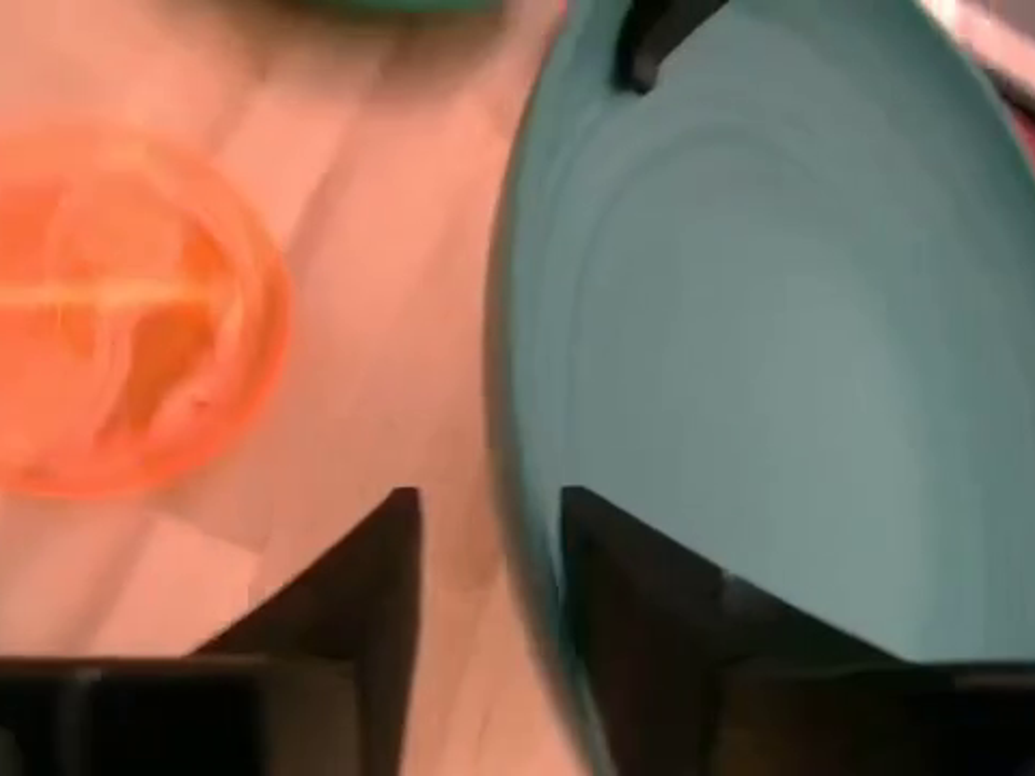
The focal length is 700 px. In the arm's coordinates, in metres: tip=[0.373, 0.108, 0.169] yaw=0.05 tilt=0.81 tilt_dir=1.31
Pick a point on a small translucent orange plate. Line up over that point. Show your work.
Small translucent orange plate: pixel (61, 300)
Going straight down, the gripper lands at: (505, 510)
Gap right in the picture ≈ -0.113 m
Gap up in the picture ≈ 0.117 m
Picture right, in the arm's axes = (cos(yaw), sin(yaw)) = (cos(0.05), sin(0.05)) = (0.999, 0.050)
Picture up, in the arm's axes = (-sin(yaw), cos(yaw)) = (-0.050, 0.999)
Move = gap right × picture right + gap up × picture up = -0.113 × (0.999, 0.050) + 0.117 × (-0.050, 0.999) = (-0.119, 0.111) m
Target = tip + move = (0.373, 0.108) + (-0.119, 0.111) = (0.254, 0.219) m
Distance to move = √((-0.119)² + 0.111²) = 0.163 m
Lined up before moving (within 0.02 m)? 0.163 ≥ 0.02, so no
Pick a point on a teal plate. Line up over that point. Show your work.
Teal plate: pixel (805, 354)
Going straight down, the gripper lands at: (505, 510)
Gap right in the picture ≈ 0.098 m
Gap up in the picture ≈ 0.054 m
Picture right, in the arm's axes = (cos(yaw), sin(yaw)) = (cos(0.05), sin(0.05)) = (0.999, 0.050)
Picture up, in the arm's axes = (-sin(yaw), cos(yaw)) = (-0.050, 0.999)
Move = gap right × picture right + gap up × picture up = 0.098 × (0.999, 0.050) + 0.054 × (-0.050, 0.999) = (0.095, 0.059) m
Target = tip + move = (0.373, 0.108) + (0.095, 0.059) = (0.468, 0.167) m
Distance to move = √(0.095² + 0.059²) = 0.112 m
Lined up before moving (within 0.02 m)? 0.112 ≥ 0.02, so no
